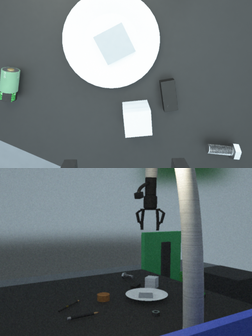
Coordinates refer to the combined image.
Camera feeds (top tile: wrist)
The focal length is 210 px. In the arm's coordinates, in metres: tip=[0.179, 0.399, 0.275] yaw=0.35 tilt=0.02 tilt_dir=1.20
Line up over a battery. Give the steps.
Battery: pixel (9, 84)
Spot straight below the gripper: (119, 68)
Error right in the picture ≈ -0.210 m
Error up in the picture ≈ -0.020 m
Picture right, in the arm's axes = (cos(yaw), sin(yaw)) = (cos(0.35), sin(0.35)) = (0.939, 0.343)
Picture up, in the arm's axes = (-sin(yaw), cos(yaw)) = (-0.343, 0.939)
Move = error right × picture right + error up × picture up = -0.210 × (0.939, 0.343) + (-0.020) × (-0.343, 0.939) = (-0.190, -0.091) m
Target = tip + move = (0.179, 0.399) + (-0.190, -0.091) = (-0.011, 0.308) m
Length of the move = √((-0.190)² + (-0.091)²) = 0.211 m
Lined up before moving (within 0.02 m)? 0.211 ≥ 0.02, so no
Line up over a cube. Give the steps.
Cube: pixel (137, 118)
Spot straight below the gripper: (119, 68)
Error right in the picture ≈ 0.031 m
Error up in the picture ≈ -0.086 m
Picture right, in the arm's axes = (cos(yaw), sin(yaw)) = (cos(0.35), sin(0.35)) = (0.939, 0.343)
Picture up, in the arm's axes = (-sin(yaw), cos(yaw)) = (-0.343, 0.939)
Move = error right × picture right + error up × picture up = 0.031 × (0.939, 0.343) + (-0.086) × (-0.343, 0.939) = (0.059, -0.070) m
Target = tip + move = (0.179, 0.399) + (0.059, -0.070) = (0.238, 0.329) m
Length of the move = √(0.059² + (-0.070)²) = 0.092 m
Lined up before moving (within 0.02 m)? 0.092 ≥ 0.02, so no
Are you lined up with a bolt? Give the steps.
Bolt: pixel (225, 150)
Spot straight below the gripper: (119, 68)
Error right in the picture ≈ 0.223 m
Error up in the picture ≈ -0.178 m
Picture right, in the arm's axes = (cos(yaw), sin(yaw)) = (cos(0.35), sin(0.35)) = (0.939, 0.343)
Picture up, in the arm's axes = (-sin(yaw), cos(yaw)) = (-0.343, 0.939)
Move = error right × picture right + error up × picture up = 0.223 × (0.939, 0.343) + (-0.178) × (-0.343, 0.939) = (0.270, -0.091) m
Target = tip + move = (0.179, 0.399) + (0.270, -0.091) = (0.449, 0.308) m
Length of the move = √(0.270² + (-0.091)²) = 0.285 m
Lined up (within 0.02 m)? 0.285 ≥ 0.02, so no
